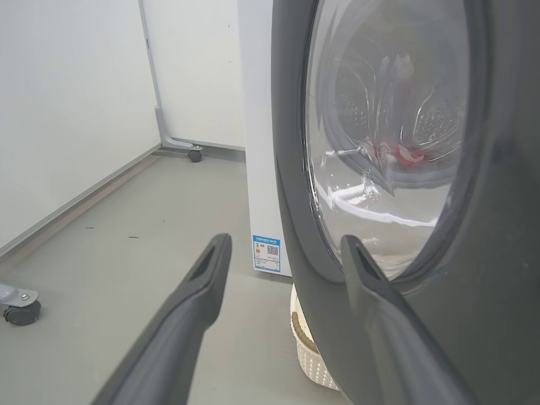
sensor-to-pixel x=51, y=270 distance ... 69 centimeters
pixel x=18, y=230 distance to camera ... 68 centimeters
camera range to pixel x=170, y=35 ... 94 centimeters
proximity winner pixel x=14, y=181 vs pixel x=210, y=158 ... pixel x=14, y=181
depth to pixel x=168, y=158 ... 123 centimeters
